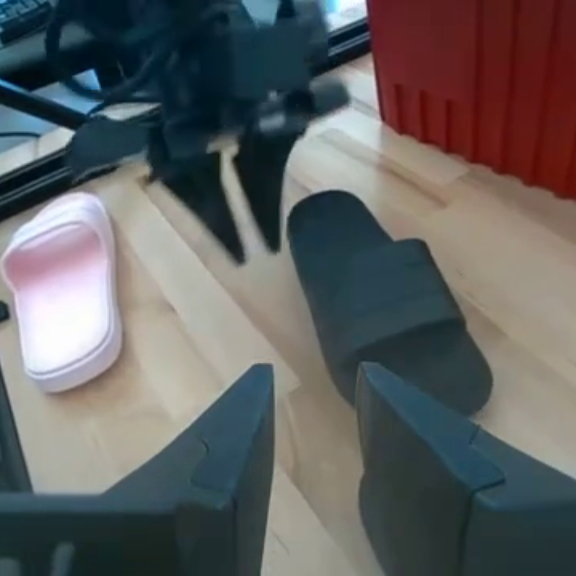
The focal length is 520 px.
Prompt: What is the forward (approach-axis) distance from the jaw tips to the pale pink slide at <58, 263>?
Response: Estimated 35.7 centimeters.

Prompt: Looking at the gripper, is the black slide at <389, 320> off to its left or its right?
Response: I'm going with right.

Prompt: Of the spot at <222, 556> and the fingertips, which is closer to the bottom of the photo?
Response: The spot at <222, 556> is closer to the bottom edge than the fingertips.

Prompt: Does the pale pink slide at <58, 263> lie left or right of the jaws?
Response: Left.

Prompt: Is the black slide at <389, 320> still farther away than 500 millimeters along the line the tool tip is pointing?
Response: no

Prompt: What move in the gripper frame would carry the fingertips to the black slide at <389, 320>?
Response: The TCP reaches the black slide at <389, 320> after a tool-frame translation of 6.8 centimeters to the right, 8.4 centimeters down and 22.0 centimeters forward.

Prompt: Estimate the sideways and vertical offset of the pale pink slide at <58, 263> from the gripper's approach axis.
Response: It's 20.8 centimeters to the left and 8.7 centimeters down.

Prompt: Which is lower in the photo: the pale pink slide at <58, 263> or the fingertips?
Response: In the photo, the fingertips appear lower than the pale pink slide at <58, 263>.

